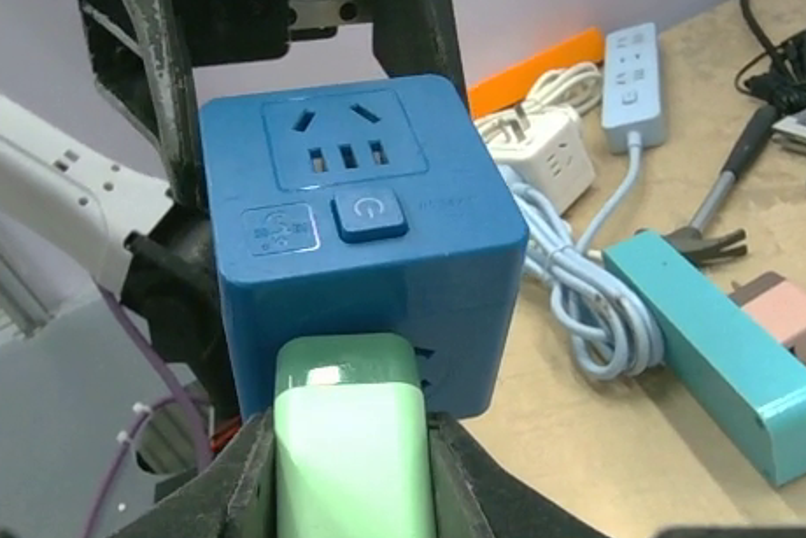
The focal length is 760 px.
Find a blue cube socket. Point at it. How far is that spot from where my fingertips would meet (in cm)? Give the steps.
Where the fingertips would meet: pixel (356, 415), depth ≈ 14.8 cm
Blue cube socket: pixel (370, 230), depth ≈ 13.7 cm
Forward = object depth - fingertip depth = 13.7 - 14.8 = -1.1 cm
Right of the fingertips ≈ 0.3 cm
Down from the fingertips ≈ -3.5 cm
Total distance = sqrt(forward^2 + right^2 + down^2) = sqrt((-1.1)^2 + 0.3^2 + (-3.5)^2) = 3.7 cm
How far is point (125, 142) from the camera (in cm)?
74.8
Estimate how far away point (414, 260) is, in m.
0.136
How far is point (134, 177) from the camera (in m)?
0.468
